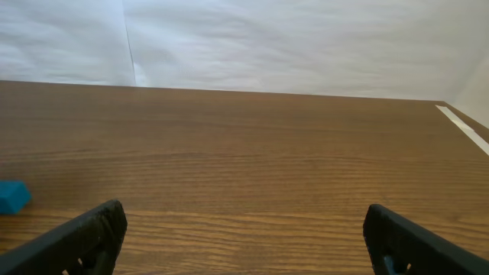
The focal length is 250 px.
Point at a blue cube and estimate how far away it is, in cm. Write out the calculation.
Pixel: (14, 192)
Opposite edges: (15, 181), (15, 213)
Apparent size = 213 - 181 = 32 px
Actual size ≈ 3.7 cm
Distance = focal length · actual size / apparent size = 250 · 3.7 / 32 = 28.9 cm
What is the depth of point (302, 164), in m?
0.397
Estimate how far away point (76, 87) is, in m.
0.589
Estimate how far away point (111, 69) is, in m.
0.587
